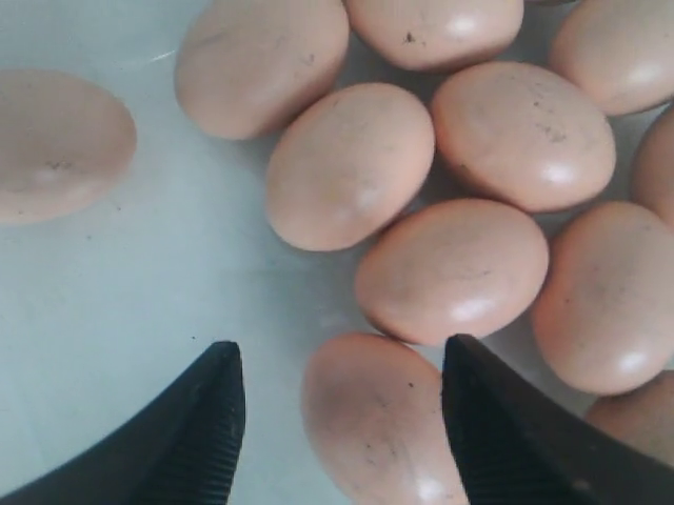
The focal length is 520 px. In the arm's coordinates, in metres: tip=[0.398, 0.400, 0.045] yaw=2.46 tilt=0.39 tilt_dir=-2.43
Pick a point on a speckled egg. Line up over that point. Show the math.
Speckled egg: at (522, 134)
Spot straight below the gripper: (332, 354)
Error right in the picture ≈ 0.051 m
Error up in the picture ≈ 0.062 m
Picture right, in the arm's axes = (cos(yaw), sin(yaw)) = (cos(2.46), sin(2.46)) = (-0.777, 0.630)
Picture up, in the arm's axes = (-sin(yaw), cos(yaw)) = (-0.630, -0.777)
Move = error right × picture right + error up × picture up = 0.051 × (-0.777, 0.630) + 0.062 × (-0.630, -0.777) = (-0.079, -0.016) m
Goal = tip + move = (0.398, 0.400) + (-0.079, -0.016) = (0.319, 0.384) m
Length of the move = √((-0.079)² + (-0.016)²) = 0.081 m
Already lined up (within 0.02 m)? 0.081 ≥ 0.02, so no
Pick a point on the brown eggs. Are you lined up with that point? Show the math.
Brown eggs: at (378, 426)
Spot straight below the gripper: (332, 354)
Error right in the picture ≈ 0.010 m
Error up in the picture ≈ -0.016 m
Picture right, in the arm's axes = (cos(yaw), sin(yaw)) = (cos(2.46), sin(2.46)) = (-0.777, 0.630)
Picture up, in the arm's axes = (-sin(yaw), cos(yaw)) = (-0.630, -0.777)
Move = error right × picture right + error up × picture up = 0.010 × (-0.777, 0.630) + (-0.016) × (-0.630, -0.777) = (0.002, 0.019) m
Goal = tip + move = (0.398, 0.400) + (0.002, 0.019) = (0.400, 0.419) m
Length of the move = √(0.002² + 0.019²) = 0.019 m
Lined up (within 0.02 m)? 0.019 < 0.02, so yes
